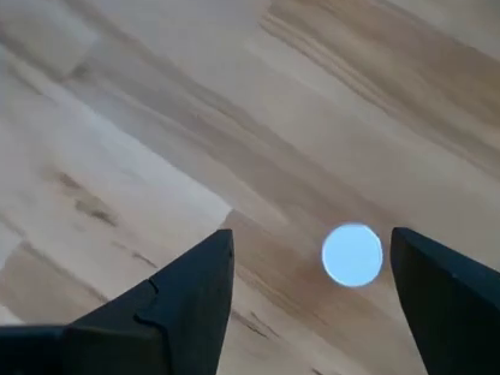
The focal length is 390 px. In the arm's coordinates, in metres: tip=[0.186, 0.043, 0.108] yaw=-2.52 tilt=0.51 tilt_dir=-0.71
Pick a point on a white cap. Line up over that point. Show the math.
White cap: at (352, 253)
Going straight down, the gripper lands at: (327, 238)
Offset right in the image ≈ 0.012 m
Offset up in the image ≈ -0.005 m
Image right, in the arm's axes = (cos(yaw), sin(yaw)) = (cos(-2.52), sin(-2.52)) = (-0.813, -0.582)
Image up, in the arm's axes = (-sin(yaw), cos(yaw)) = (0.582, -0.813)
Move = offset right × image right + offset up × image up = 0.012 × (-0.813, -0.582) + (-0.005) × (0.582, -0.813) = (-0.013, -0.003) m
New position = tip + move = (0.186, 0.043) + (-0.013, -0.003) = (0.173, 0.040) m
Distance to move = √((-0.013)² + (-0.003)²) = 0.013 m
Already lined up (within 0.02 m)? 0.013 < 0.02, so yes
